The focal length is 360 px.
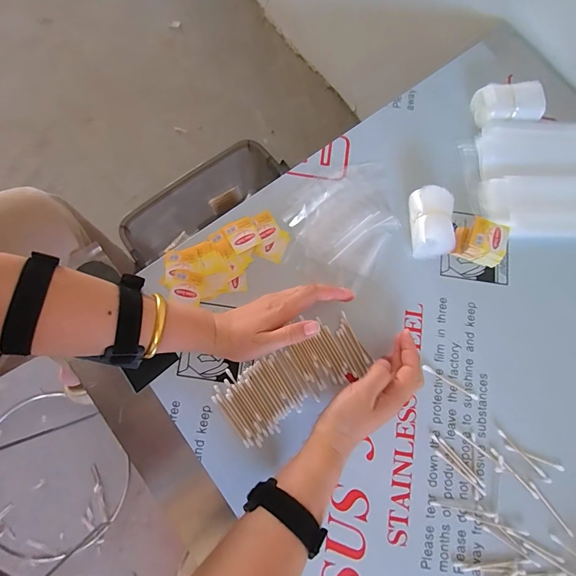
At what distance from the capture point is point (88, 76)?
0.98 meters

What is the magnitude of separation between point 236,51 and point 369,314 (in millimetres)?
939

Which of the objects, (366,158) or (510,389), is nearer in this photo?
(510,389)

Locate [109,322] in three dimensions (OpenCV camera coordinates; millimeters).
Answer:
(-159, 30, 318)

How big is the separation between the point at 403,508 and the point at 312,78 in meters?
1.03

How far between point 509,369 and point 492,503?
155 millimetres

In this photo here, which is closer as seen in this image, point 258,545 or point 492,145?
point 258,545

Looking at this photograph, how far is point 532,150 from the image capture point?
47.6 centimetres

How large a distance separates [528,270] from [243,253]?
37.1 centimetres

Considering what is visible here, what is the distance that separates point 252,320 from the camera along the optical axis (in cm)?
37.8

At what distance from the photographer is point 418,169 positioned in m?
0.49

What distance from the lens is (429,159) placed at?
49.6cm

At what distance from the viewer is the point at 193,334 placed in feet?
1.20

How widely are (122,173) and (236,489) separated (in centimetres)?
88.3

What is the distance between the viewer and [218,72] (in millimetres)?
1010

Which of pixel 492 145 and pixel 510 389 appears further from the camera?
pixel 492 145

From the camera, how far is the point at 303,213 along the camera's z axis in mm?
471

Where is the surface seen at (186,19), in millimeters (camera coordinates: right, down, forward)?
(-287, -762, 1016)

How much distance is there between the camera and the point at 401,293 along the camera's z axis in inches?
18.02

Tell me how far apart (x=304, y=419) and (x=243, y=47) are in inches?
40.81

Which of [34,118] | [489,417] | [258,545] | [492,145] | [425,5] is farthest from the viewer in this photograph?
[34,118]

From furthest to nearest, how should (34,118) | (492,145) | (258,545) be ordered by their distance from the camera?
1. (34,118)
2. (492,145)
3. (258,545)

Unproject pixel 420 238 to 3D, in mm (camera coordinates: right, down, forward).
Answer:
(163, -61, 441)
